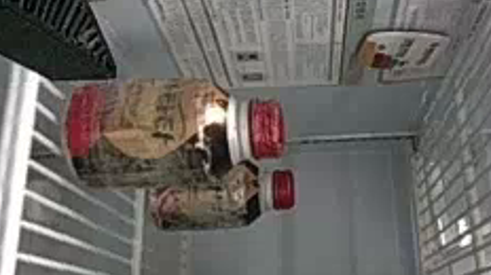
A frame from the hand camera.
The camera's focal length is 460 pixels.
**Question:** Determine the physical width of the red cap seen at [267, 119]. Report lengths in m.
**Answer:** About 0.020 m across.

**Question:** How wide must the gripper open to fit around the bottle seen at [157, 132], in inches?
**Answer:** It's about 2.5 in across.

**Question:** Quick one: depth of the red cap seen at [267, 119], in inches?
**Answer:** Roughly 10.6 in from the viewpoint.

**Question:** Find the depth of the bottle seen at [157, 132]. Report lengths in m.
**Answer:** Its depth is about 0.263 m.

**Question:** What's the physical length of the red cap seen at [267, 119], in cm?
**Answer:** 3.4 cm or so.

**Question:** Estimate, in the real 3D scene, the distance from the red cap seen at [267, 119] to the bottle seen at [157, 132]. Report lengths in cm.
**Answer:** My estimate is 6.4 cm.

